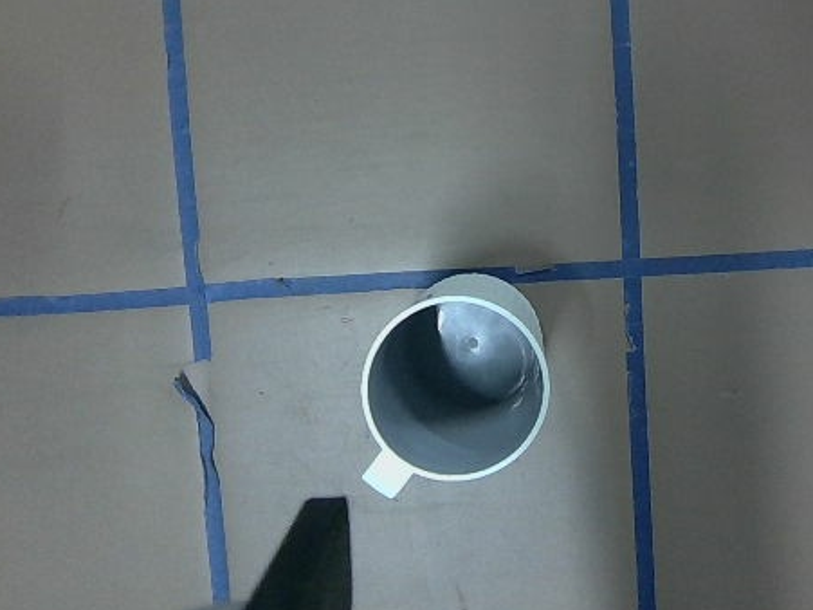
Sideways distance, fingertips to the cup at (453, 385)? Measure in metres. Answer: left: 0.059 m
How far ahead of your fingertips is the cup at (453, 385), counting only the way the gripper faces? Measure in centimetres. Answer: ~29.6 cm
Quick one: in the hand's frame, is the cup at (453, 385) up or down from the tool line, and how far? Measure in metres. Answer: down: 0.069 m
